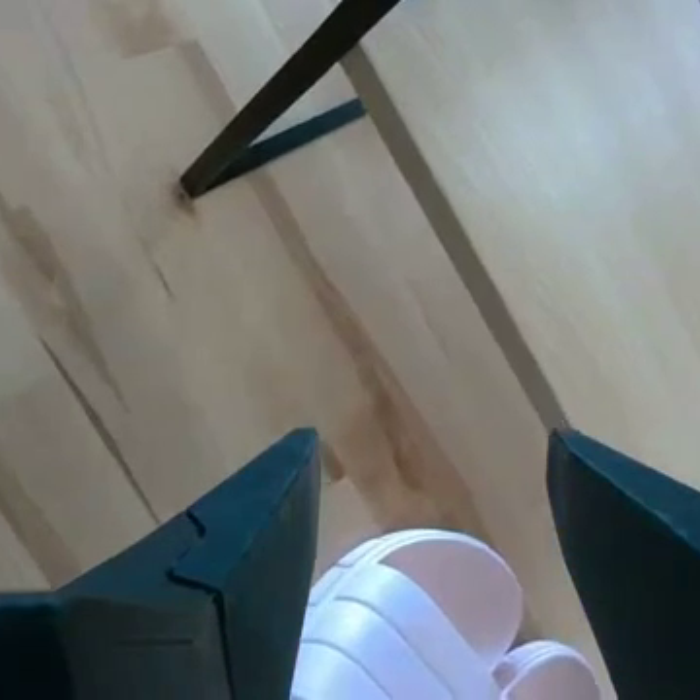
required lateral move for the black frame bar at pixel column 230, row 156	left
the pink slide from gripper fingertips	19.4 cm
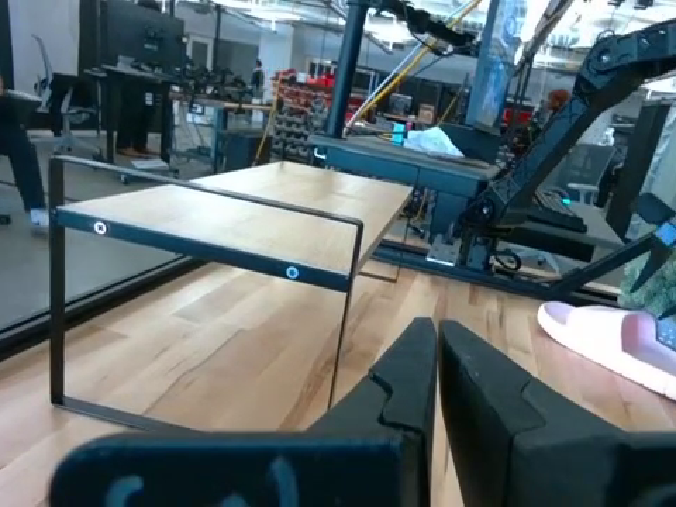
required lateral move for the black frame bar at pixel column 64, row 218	left
